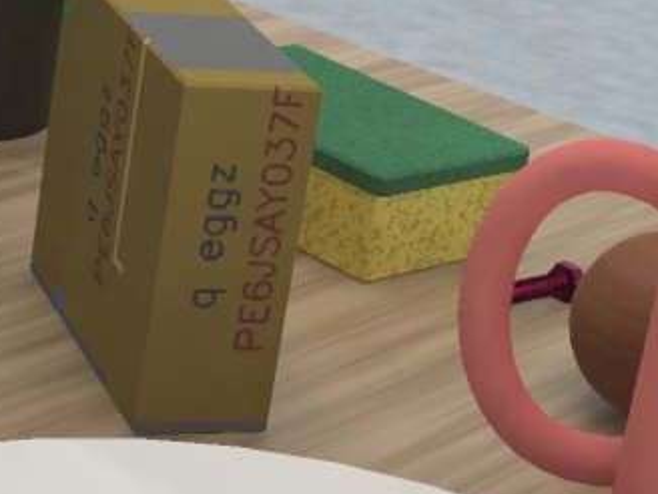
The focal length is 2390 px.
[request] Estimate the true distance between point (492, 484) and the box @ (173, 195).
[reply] 0.092 m
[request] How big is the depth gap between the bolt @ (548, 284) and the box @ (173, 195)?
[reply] 0.121 m
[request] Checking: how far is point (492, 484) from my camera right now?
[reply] 0.499 m
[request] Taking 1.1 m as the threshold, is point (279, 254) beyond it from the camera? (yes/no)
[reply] no
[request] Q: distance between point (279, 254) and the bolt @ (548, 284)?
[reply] 0.125 m
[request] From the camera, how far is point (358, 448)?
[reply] 0.505 m
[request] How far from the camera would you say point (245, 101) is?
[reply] 0.472 m
